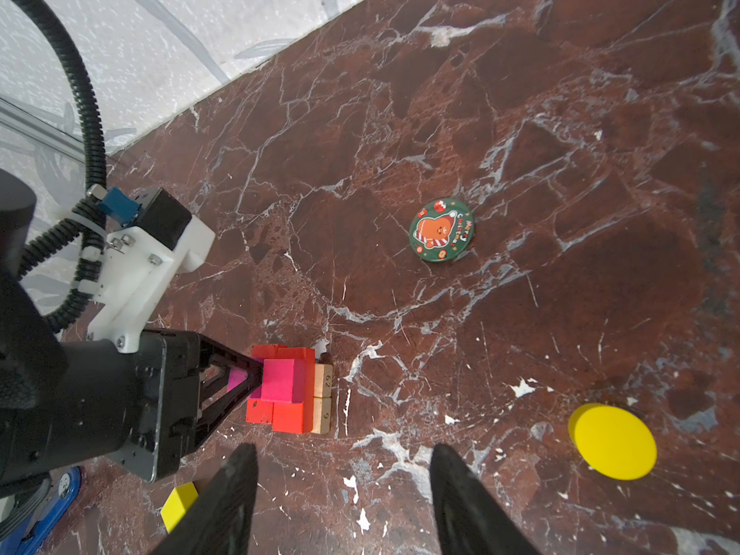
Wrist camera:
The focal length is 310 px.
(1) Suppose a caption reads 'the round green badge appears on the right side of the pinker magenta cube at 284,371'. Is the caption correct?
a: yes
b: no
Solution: a
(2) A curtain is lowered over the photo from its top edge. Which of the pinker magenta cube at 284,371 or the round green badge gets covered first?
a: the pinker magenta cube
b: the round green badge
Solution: b
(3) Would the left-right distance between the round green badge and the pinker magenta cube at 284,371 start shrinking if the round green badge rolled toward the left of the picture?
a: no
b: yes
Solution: b
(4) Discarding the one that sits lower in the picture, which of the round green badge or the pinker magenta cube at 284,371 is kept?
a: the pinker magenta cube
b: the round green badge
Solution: b
